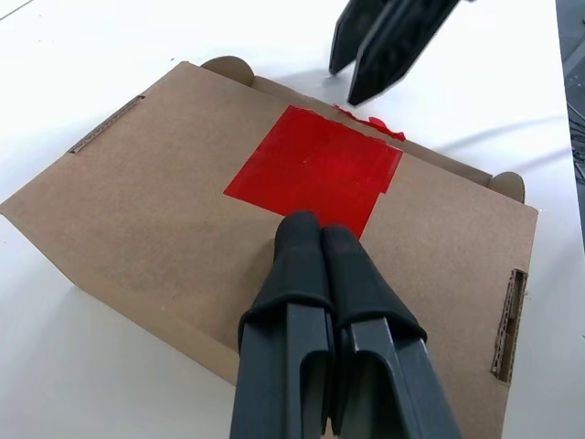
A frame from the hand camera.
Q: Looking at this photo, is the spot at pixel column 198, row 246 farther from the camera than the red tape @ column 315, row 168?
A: no
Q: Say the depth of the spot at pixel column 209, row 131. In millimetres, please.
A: Looks like 129 millimetres.
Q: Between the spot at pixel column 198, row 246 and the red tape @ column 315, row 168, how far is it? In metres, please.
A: Looks like 0.049 metres.
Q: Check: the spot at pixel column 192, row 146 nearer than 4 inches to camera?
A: no
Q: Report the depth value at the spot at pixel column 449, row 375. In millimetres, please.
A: 89 millimetres from the camera.
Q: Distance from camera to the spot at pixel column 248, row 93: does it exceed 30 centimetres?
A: no
